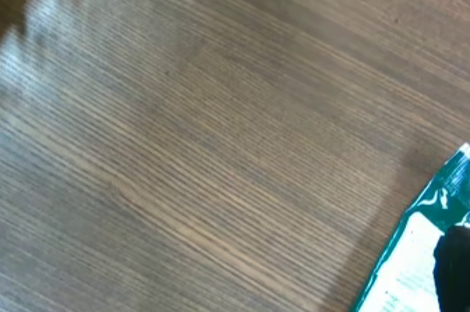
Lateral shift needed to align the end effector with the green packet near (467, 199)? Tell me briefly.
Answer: Best guess: 0.148 m to the right.
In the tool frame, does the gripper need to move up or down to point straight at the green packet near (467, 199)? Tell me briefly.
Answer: You'd move down.
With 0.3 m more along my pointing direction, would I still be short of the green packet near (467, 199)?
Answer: no
